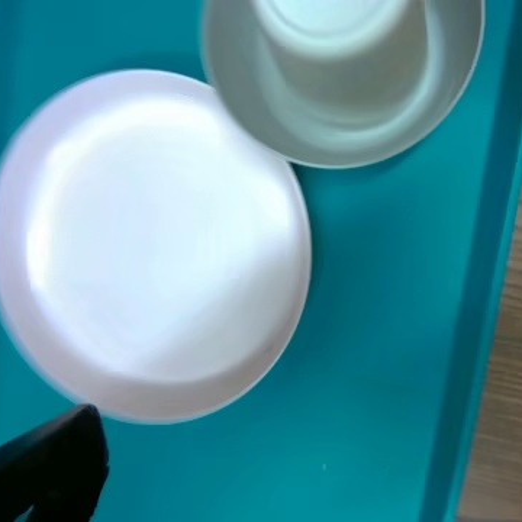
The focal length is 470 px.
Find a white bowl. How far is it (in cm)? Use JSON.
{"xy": [147, 234], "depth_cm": 27.2}
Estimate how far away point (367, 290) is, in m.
0.256
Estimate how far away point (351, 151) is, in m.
0.241
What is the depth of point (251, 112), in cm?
22.9
